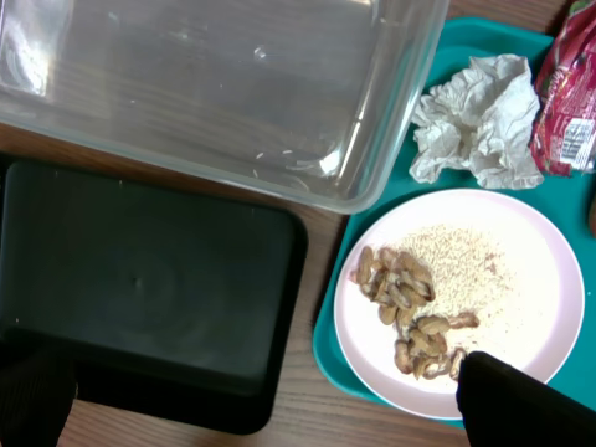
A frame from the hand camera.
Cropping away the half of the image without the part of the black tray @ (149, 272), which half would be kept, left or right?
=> Left
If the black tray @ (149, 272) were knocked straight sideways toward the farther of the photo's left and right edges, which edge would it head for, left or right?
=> Right
